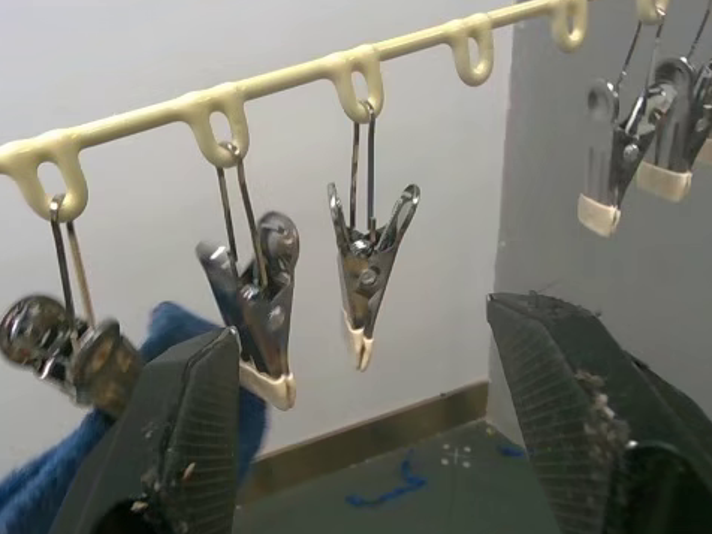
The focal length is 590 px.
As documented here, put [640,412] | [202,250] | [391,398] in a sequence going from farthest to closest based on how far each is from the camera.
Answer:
[391,398] > [202,250] > [640,412]

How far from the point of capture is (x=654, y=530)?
0.221ft

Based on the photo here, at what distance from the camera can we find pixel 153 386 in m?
0.08

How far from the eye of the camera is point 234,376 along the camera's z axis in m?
0.10

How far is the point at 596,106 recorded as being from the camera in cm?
22.8

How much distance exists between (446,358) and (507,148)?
33.3 cm

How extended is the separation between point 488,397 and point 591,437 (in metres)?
1.01

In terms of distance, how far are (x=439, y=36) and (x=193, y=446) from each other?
5.76 inches

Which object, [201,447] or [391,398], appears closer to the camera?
[201,447]

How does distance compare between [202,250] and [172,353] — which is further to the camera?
[202,250]

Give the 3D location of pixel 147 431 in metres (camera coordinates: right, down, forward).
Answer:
(-0.026, 0.020, 0.070)

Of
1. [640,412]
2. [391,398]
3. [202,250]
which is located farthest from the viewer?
[391,398]

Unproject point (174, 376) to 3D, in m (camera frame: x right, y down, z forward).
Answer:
(-0.025, 0.015, 0.080)

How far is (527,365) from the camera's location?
0.294ft

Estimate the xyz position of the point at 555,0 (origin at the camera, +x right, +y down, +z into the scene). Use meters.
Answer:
(0.063, -0.084, 0.195)

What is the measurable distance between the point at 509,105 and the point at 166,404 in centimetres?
78.6

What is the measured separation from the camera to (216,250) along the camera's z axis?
16.2 cm

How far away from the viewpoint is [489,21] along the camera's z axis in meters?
0.18

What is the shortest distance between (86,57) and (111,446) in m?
0.58

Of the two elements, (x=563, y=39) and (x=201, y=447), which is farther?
(x=563, y=39)

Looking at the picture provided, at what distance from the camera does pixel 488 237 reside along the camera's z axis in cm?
87.2

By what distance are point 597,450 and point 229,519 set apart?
2.08 inches

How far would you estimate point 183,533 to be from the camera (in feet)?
0.22
